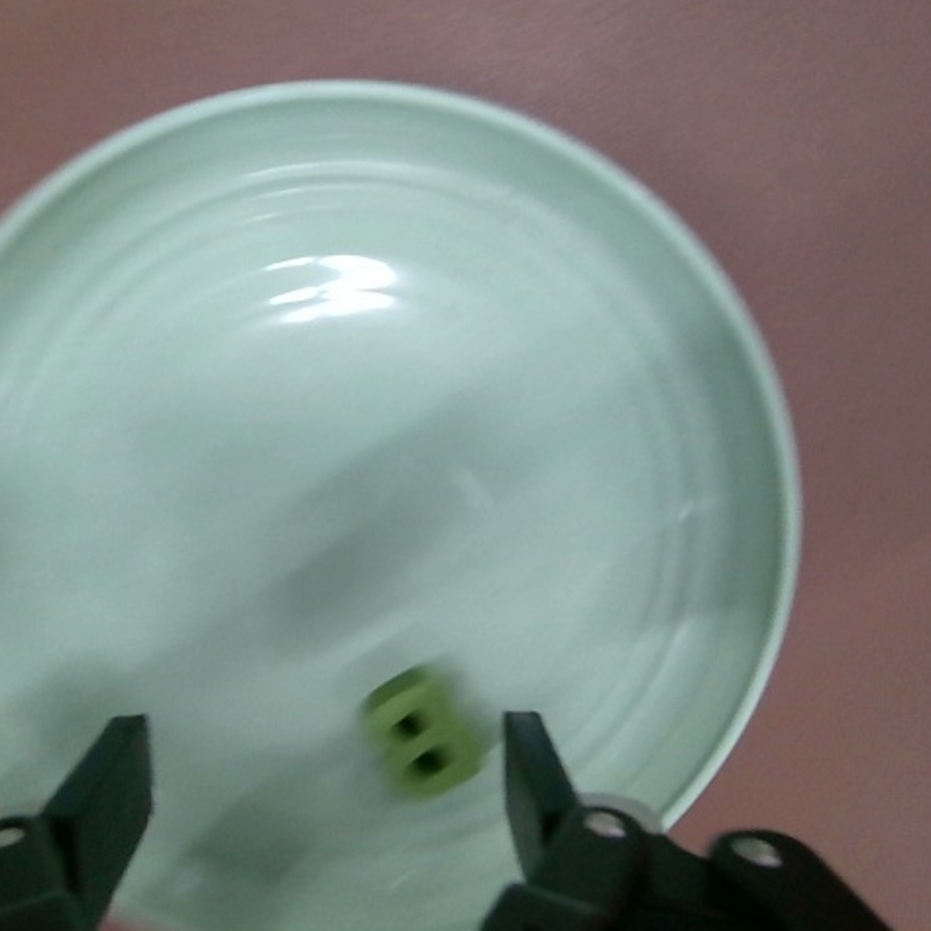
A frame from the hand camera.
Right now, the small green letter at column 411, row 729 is 3.5cm from the gripper tips.
